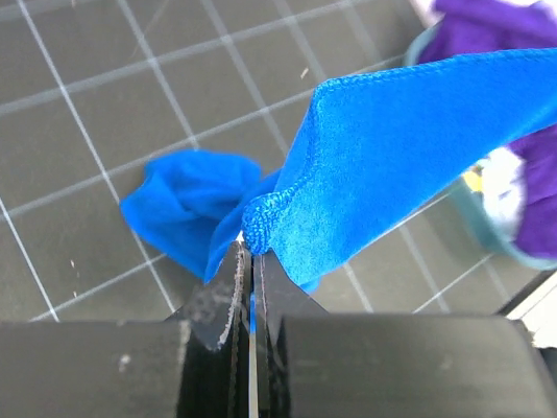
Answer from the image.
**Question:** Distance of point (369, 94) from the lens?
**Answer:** 7.0 inches

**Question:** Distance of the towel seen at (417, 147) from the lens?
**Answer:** 7.2 inches

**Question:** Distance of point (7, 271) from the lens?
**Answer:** 15.4 inches

